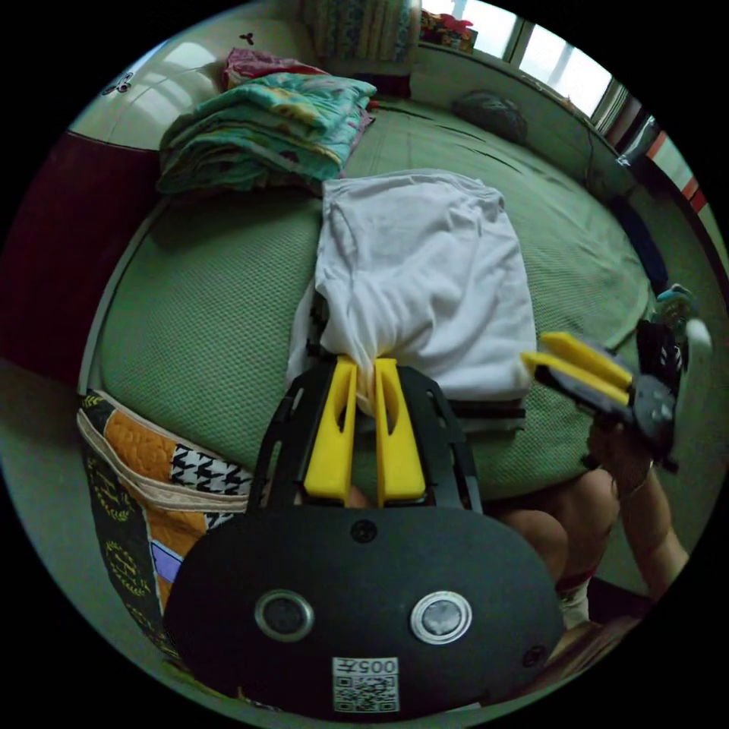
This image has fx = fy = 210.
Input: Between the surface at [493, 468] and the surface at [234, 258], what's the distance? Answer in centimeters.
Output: 50.8
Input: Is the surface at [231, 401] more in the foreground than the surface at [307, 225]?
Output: yes
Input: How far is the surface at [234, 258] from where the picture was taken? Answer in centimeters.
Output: 26.8
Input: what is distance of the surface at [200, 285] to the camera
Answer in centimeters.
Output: 25.4
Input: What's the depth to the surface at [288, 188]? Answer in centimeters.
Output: 30.2
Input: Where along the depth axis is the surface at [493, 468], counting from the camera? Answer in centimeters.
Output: 26.3
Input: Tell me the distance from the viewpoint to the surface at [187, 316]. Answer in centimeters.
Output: 24.2
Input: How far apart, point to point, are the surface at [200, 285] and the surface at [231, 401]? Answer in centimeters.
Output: 19.2
